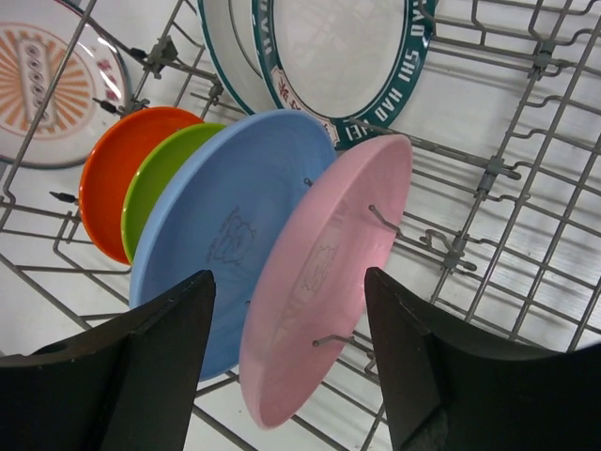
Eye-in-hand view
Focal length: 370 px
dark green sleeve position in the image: dark green sleeve not visible
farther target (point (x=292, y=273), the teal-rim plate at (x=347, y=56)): teal-rim plate at (x=347, y=56)
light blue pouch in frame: no
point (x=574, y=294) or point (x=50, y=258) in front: point (x=574, y=294)
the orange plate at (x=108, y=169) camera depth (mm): 293
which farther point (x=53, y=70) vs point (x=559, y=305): point (x=53, y=70)
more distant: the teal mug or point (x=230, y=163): not visible
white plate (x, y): (x=225, y=47)
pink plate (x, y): (x=329, y=272)
